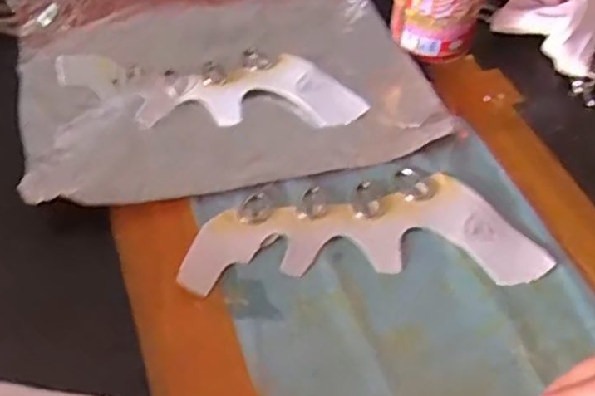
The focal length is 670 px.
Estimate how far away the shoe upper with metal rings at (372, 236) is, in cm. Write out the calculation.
Endpoints: (178, 276), (556, 262)
Physical size ≈ 23.7 cm
Size in the image = sqrt((556 - 178)^2 + (276 - 262)^2) = 378 px
Distance from the camera = focal length * physical size / size in the image = 670 * 23.7 / 378 = 42.0 cm
